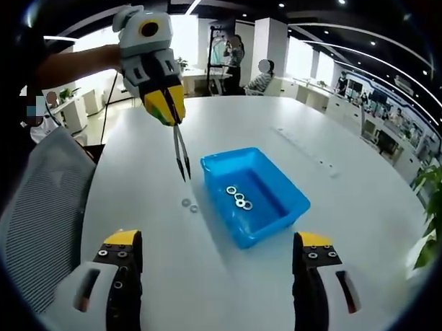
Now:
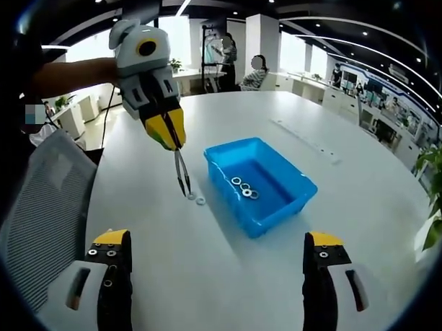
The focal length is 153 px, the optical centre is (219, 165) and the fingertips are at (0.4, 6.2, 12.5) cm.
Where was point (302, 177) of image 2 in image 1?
[296, 190]
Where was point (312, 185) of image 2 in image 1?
[305, 200]
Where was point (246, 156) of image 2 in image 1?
[243, 165]
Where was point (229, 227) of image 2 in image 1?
[221, 237]
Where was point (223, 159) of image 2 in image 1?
[219, 168]
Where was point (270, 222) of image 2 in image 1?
[262, 235]
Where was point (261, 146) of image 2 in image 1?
[258, 156]
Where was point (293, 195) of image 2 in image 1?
[286, 208]
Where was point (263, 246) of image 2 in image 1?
[253, 257]
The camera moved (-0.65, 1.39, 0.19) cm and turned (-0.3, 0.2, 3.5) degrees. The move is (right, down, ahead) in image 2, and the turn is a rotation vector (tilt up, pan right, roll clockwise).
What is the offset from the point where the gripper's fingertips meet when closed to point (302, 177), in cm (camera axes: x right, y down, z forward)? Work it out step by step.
Same point in image 1: (296, 190)
Lens distortion: too large to triangulate
Estimated depth ≈ 21.6 cm
Right of the camera ≈ 13.2 cm
Down from the camera ≈ 1.8 cm
From the fingertips = (right, down, depth) − fingertips = (13.2, 1.8, 21.6) − (0.4, 6.2, 12.5) = (12.8, -4.4, 9.1) cm
Would the fingertips close on that exact spot? no
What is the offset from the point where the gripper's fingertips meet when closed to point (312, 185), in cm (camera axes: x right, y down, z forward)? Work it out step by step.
Same point in image 1: (305, 200)
Lens distortion: too large to triangulate
Estimated depth ≈ 19.9 cm
Right of the camera ≈ 14.1 cm
Down from the camera ≈ 3.1 cm
From the fingertips = (right, down, depth) − fingertips = (14.1, 3.1, 19.9) − (0.4, 6.2, 12.5) = (13.7, -3.1, 7.4) cm
Would the fingertips close on that exact spot? no
